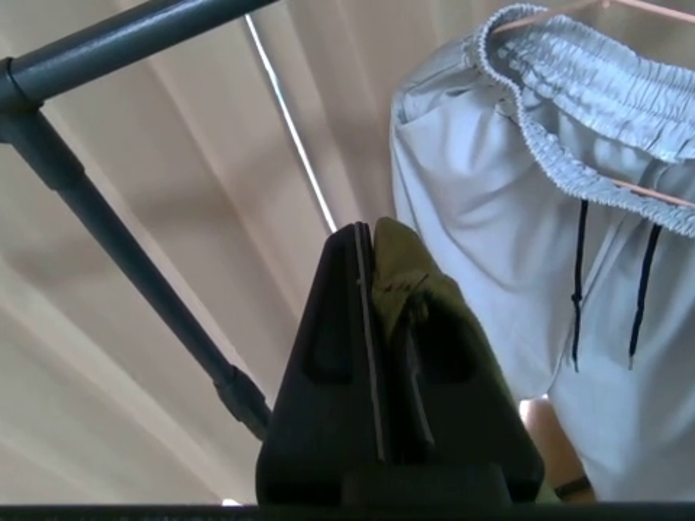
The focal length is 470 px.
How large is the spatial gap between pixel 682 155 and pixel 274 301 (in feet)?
1.971

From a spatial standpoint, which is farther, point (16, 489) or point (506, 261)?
point (16, 489)

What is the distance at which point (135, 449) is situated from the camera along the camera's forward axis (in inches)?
36.30

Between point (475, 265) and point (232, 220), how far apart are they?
33.4 cm

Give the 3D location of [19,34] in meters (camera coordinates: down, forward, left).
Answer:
(-0.210, 0.422, 0.305)

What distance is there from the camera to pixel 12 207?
537mm

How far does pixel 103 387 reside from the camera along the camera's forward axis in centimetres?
77.7

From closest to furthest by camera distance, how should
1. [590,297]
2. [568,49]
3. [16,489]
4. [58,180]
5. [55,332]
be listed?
[58,180], [568,49], [590,297], [55,332], [16,489]

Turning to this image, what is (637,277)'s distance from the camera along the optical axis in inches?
14.20

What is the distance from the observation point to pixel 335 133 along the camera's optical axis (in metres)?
0.551

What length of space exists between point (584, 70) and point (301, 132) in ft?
1.029

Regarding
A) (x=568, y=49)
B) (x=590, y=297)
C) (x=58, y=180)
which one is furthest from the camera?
(x=590, y=297)

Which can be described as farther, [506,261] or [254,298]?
[254,298]

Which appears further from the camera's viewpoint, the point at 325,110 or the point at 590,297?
the point at 325,110

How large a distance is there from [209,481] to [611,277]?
1.028 metres

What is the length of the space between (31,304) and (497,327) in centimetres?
62.2

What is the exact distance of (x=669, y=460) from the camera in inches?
18.66

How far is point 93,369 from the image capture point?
744 millimetres

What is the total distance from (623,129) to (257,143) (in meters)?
0.388

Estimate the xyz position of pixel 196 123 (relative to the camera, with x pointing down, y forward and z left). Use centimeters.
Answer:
(-16.2, 55.2, 18.1)

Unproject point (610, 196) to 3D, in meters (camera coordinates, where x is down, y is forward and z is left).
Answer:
(-0.041, 0.305, -0.168)

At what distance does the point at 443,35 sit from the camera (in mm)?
539

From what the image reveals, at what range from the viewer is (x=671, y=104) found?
29.3cm
